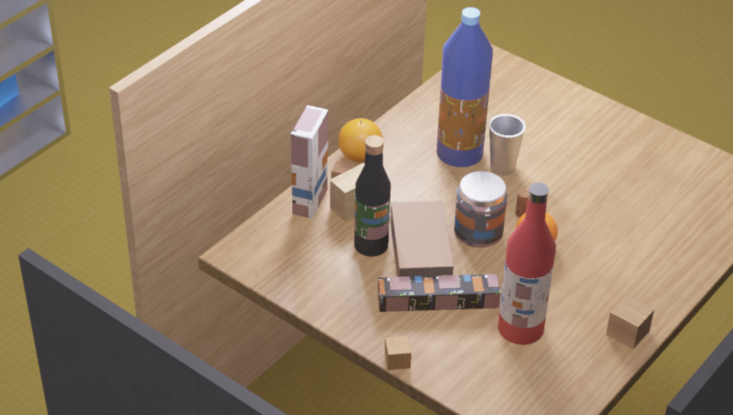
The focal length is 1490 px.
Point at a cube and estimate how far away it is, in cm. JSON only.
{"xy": [629, 322], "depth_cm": 237.1}
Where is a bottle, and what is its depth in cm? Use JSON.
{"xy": [464, 93], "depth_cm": 261.5}
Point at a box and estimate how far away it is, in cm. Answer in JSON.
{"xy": [309, 162], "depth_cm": 252.9}
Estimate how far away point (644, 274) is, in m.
2.53
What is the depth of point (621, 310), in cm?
238.9
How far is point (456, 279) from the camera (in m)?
2.46
